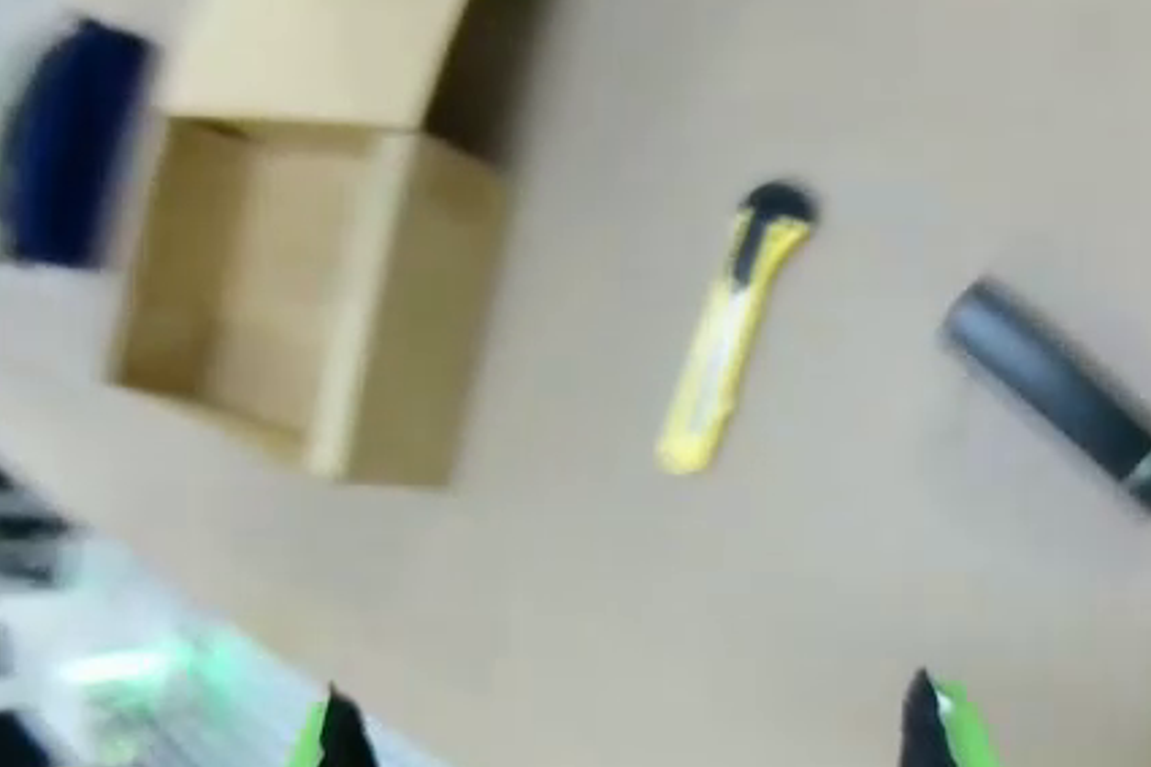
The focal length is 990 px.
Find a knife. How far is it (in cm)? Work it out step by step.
Location: (729, 329)
Edge pixels: (669, 469), (791, 182)
Apparent size = √((791 − 669)² + (469 − 182)²) = 312 px
Real size ≈ 15.1 cm
Distance = focal length × real size ÷ apparent size = 990 × 15.1 ÷ 312 = 47.9 cm
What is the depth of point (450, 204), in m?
0.504
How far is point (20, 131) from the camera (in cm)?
68.1
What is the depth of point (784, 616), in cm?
45.1
